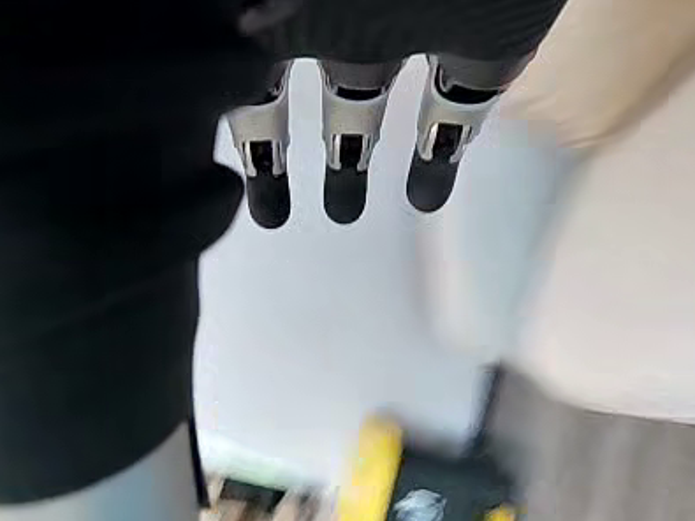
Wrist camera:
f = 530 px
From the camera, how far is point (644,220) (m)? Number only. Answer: 0.679
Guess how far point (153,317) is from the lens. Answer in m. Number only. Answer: 0.061
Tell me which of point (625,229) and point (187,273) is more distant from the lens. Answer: point (625,229)
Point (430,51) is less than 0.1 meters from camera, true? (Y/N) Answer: Y
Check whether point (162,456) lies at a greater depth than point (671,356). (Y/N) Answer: N
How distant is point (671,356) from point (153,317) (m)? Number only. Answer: 0.634
